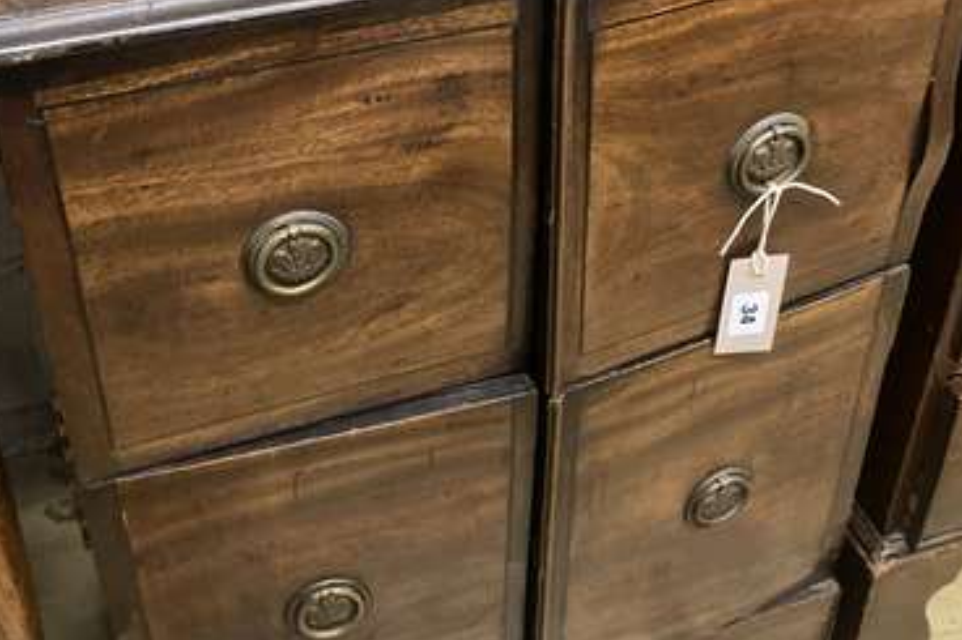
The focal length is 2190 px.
Q: The brass drawer pull at (296, 252): less than 2000mm from camera? (Y/N)
A: Y
Q: How far back from the lens is the point at (707, 168), in mm?
A: 1181
Q: How far is the paper auction tag from me, looking through this camera, in mm?
A: 1260
Q: From the camera, how far is the point at (145, 325), in mm?
A: 1116
Q: How far from the camera would you say the point at (126, 171) is, in mm?
A: 1060
Q: what is distance of the point at (50, 1) to the camera
I need it in mm.
A: 1012
